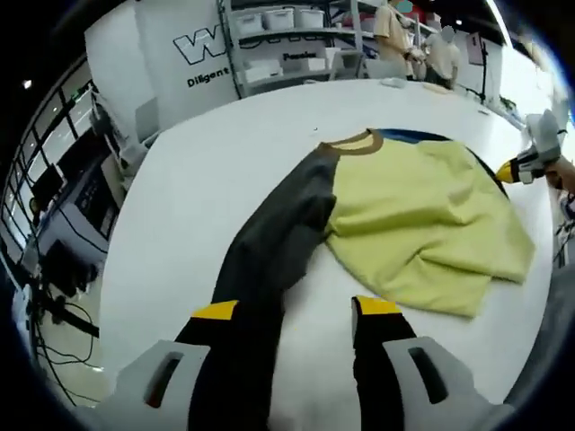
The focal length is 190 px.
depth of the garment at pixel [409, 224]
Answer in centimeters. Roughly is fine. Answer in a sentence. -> That's 16 cm.
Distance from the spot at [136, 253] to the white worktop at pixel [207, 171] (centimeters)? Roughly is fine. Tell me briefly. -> Best guess: 17 cm.
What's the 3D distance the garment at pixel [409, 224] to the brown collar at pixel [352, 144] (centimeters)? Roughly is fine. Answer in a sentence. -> It comes to 14 cm.
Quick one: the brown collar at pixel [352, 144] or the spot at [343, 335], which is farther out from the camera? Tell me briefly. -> Probably the brown collar at pixel [352, 144].
